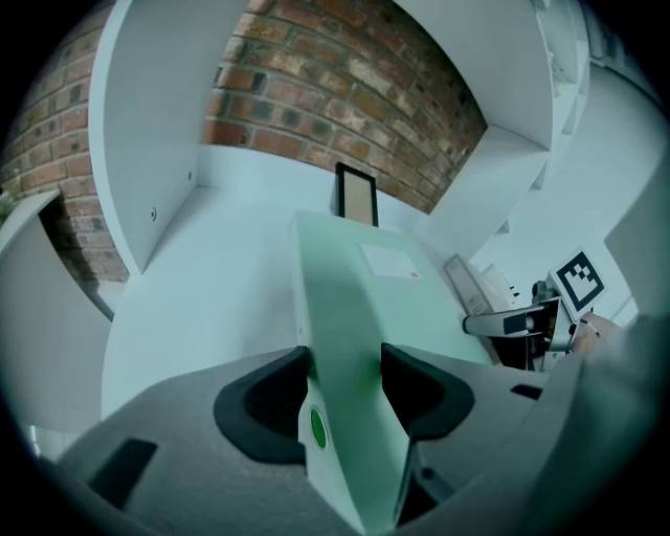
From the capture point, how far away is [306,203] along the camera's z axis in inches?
13.33

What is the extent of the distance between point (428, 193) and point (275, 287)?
26.29 inches

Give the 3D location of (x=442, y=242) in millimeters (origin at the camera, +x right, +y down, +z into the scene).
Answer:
(364, -94, 504)

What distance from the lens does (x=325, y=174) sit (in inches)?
12.43

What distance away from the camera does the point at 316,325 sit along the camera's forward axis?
102 mm

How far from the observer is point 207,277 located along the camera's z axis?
137 millimetres

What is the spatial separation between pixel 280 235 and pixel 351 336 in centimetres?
19.8

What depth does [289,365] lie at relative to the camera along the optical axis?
72 mm

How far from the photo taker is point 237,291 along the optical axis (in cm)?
14.6

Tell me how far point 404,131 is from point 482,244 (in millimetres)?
409

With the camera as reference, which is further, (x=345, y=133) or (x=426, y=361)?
(x=345, y=133)

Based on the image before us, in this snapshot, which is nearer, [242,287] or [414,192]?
[242,287]

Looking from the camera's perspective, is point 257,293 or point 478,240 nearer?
point 257,293

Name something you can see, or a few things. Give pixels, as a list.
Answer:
- green binder (356, 315)

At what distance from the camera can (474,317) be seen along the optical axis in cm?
15.8

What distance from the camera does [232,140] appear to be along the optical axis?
0.245 m

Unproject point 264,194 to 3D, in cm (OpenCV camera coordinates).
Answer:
(-15.5, -15.4, 29.1)

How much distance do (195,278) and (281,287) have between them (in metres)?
0.093
